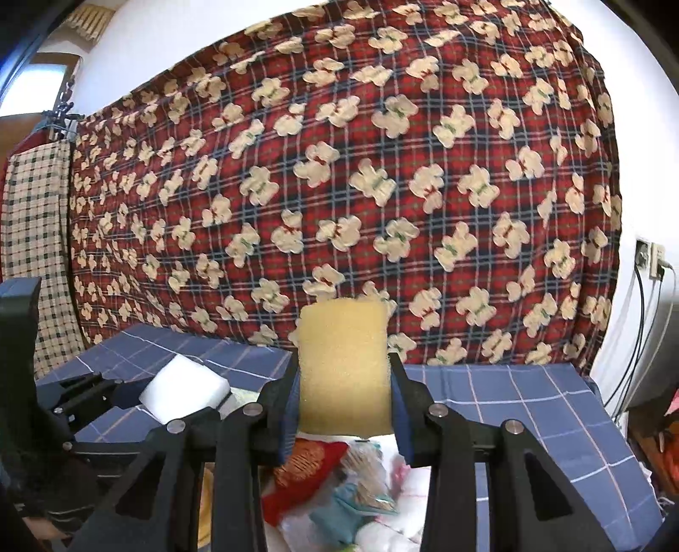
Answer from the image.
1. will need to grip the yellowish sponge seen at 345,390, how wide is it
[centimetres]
Approximately 3.7 centimetres.
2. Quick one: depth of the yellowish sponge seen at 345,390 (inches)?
Maybe 4.0 inches.
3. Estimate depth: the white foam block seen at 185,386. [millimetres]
Around 147 millimetres.
